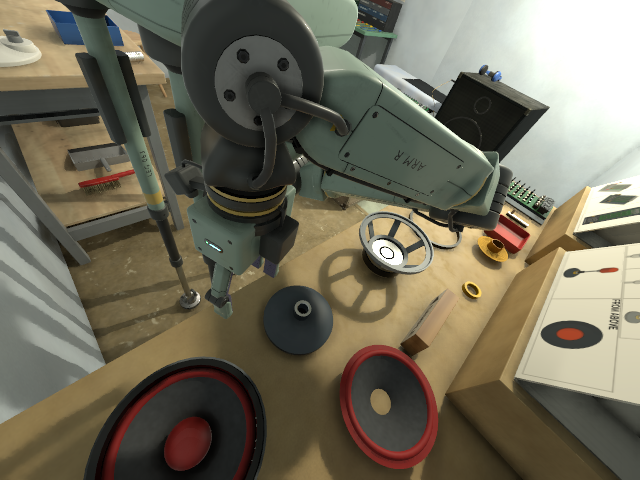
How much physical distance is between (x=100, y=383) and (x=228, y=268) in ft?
1.046

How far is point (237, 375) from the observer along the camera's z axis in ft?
1.029

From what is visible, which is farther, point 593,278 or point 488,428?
point 593,278

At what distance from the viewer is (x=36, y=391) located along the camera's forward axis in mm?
544

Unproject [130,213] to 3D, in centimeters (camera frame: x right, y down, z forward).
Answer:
(-96.3, -13.5, 125.9)

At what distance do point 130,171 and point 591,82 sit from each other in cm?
324.4

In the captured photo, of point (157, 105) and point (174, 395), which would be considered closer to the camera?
point (174, 395)

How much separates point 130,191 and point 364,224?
136.8cm

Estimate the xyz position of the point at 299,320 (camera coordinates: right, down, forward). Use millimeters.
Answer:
(-37, 144, 442)

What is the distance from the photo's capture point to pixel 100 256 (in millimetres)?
1318

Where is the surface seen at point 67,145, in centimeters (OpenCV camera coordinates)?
(-145.4, -54.4, 142.7)

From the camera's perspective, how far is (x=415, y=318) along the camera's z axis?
21.12 inches

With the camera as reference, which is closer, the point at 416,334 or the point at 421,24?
the point at 416,334

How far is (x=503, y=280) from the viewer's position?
0.677 meters

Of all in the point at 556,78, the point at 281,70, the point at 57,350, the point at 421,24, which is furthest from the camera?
the point at 421,24

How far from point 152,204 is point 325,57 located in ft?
2.518

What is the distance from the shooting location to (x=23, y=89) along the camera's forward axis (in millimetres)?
718

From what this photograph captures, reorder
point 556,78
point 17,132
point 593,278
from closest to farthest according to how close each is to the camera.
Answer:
point 593,278 < point 17,132 < point 556,78

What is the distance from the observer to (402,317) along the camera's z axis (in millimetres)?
531

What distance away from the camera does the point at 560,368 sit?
0.336m

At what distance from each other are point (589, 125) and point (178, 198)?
3.178 metres

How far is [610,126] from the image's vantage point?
6.179ft

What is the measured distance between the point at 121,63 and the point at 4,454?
0.632 meters
